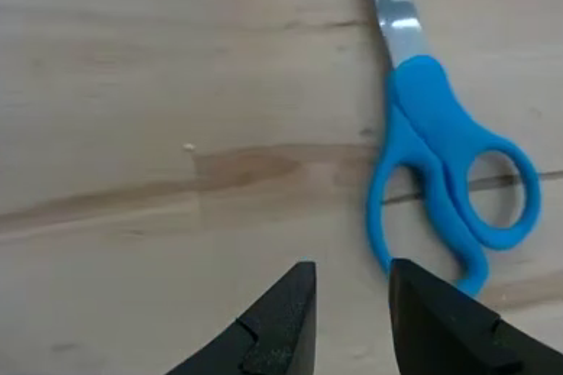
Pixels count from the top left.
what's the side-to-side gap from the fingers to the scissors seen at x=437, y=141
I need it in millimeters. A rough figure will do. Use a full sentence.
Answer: The left/right displacement of the scissors seen at x=437, y=141 relative to the tool tip is 30 millimeters right.
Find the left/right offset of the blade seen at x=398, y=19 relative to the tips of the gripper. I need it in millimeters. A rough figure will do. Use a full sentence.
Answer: The lateral offset of the blade seen at x=398, y=19 from the gripper fingertips is 16 millimeters right.
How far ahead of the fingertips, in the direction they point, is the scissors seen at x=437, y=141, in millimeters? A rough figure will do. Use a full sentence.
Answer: The forward offset of the scissors seen at x=437, y=141 from the gripper's fingertips along the gripper's pointing direction is 48 millimeters.
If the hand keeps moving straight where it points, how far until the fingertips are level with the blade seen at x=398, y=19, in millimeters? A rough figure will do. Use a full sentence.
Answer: The forward offset of the blade seen at x=398, y=19 from the gripper's fingertips along the gripper's pointing direction is 56 millimeters.
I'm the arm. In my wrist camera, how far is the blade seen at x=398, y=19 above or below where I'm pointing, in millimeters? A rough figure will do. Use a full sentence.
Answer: According to the wrist camera, the blade seen at x=398, y=19 sits relative to the claw's center line at 58 millimeters up.
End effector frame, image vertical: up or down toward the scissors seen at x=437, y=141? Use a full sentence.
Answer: Per the wrist feed, pointing the jaws at the scissors seen at x=437, y=141 needs a move up.
